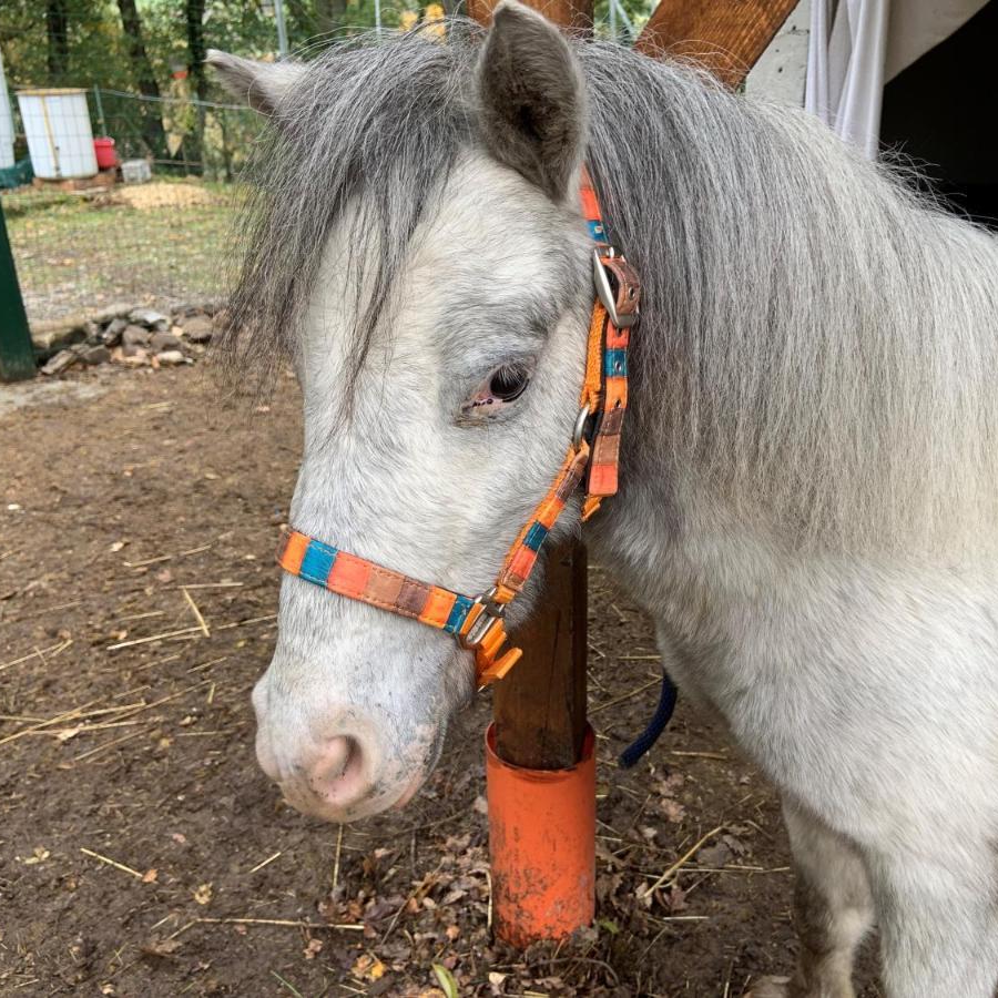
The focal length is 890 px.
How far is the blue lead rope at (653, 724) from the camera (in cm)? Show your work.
Opposite edges: (670, 677), (622, 768)
True size ≈ 24.3 cm
Size in the image = √((670 - 622)² + (768 - 677)²) = 103 px
Distance from the camera = focal length × true size / size in the image = 890 × 24.3 / 103 = 210.0 cm
